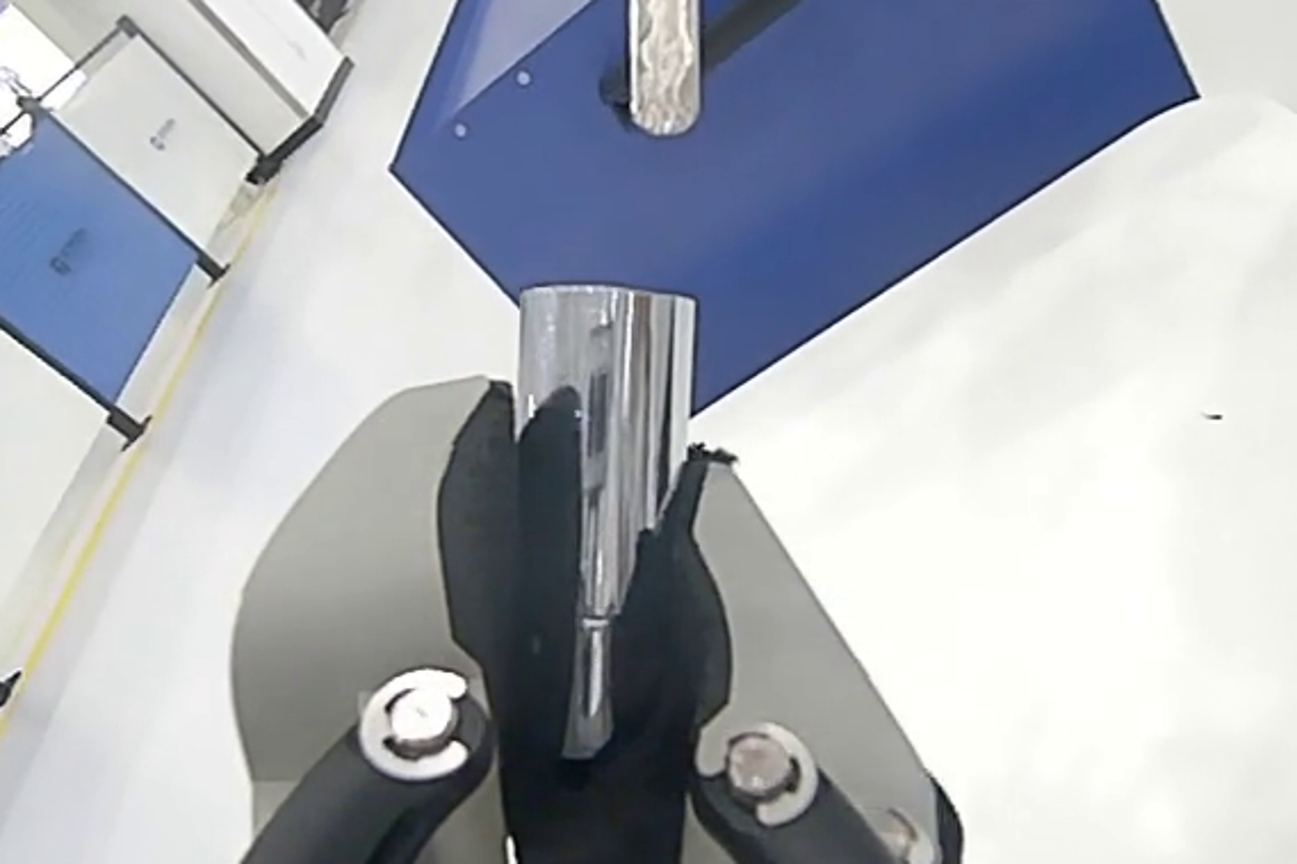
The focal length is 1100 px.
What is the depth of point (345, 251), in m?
4.166
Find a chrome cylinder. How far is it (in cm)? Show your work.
Location: (600, 347)
Edge pixels: (606, 288), (606, 739)
Span in pixels = 739 - 288 = 451 px
Actual span ≈ 4.7 cm
Distance from the camera = focal length * actual span / span in pixels = 1100 * 4.7 / 451 = 11.5 cm
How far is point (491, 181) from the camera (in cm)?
65.9
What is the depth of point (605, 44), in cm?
60.8
